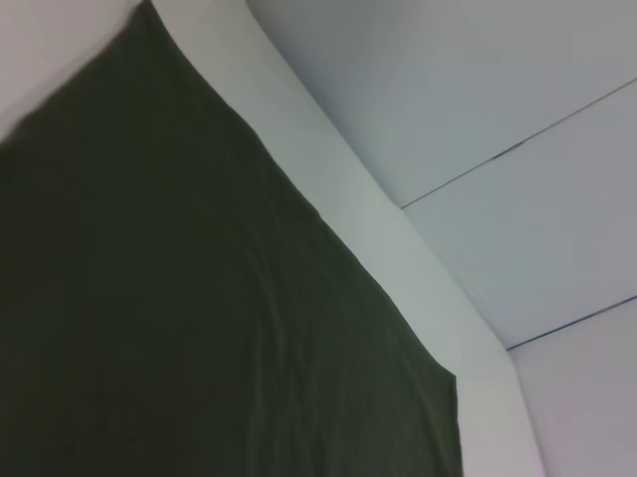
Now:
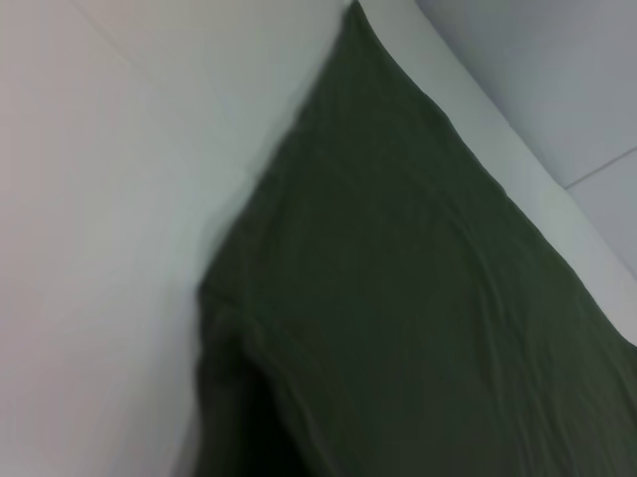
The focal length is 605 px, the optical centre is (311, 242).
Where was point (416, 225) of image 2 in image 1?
[177, 259]
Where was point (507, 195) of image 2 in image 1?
[321, 218]
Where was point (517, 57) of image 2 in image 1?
[352, 73]
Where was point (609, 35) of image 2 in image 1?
[439, 58]
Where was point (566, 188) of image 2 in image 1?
[402, 207]
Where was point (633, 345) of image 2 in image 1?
[447, 370]
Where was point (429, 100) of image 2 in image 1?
[235, 115]
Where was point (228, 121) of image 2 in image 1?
out of view
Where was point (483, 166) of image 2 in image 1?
[298, 187]
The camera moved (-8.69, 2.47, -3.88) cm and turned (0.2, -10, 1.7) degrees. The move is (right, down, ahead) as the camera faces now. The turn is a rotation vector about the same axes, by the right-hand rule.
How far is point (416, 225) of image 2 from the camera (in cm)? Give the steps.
In image 1: (177, 259)
Lens distortion: small
With the camera's turn undone = (177, 259) rotated by (-0.2, 10, -1.7) degrees = (285, 263)
Shift in x = 285 - 416 = -131 px
Pixels from centre = 285 - 311 = -26 px
Depth = (focal length * move right - pixels from centre * move ahead) / shift = (605 * (-8.69) - (-26) * (-3.88)) / (-131) = (-5257.45 - 100.88) / (-131) = -5358.33 / (-131) = 40.9 cm
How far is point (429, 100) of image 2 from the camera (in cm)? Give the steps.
In image 1: (235, 115)
Lens distortion: small
With the camera's turn undone = (235, 115) rotated by (-0.2, 10, -1.7) degrees = (337, 119)
Shift in x = 337 - 429 = -92 px
Pixels from centre = 337 - 311 = 26 px
Depth = (focal length * move right - pixels from centre * move ahead) / shift = (605 * (-8.69) - 26 * (-3.88)) / (-92) = (-5257.45 - (-100.88)) / (-92) = -5156.57 / (-92) = 56.0 cm
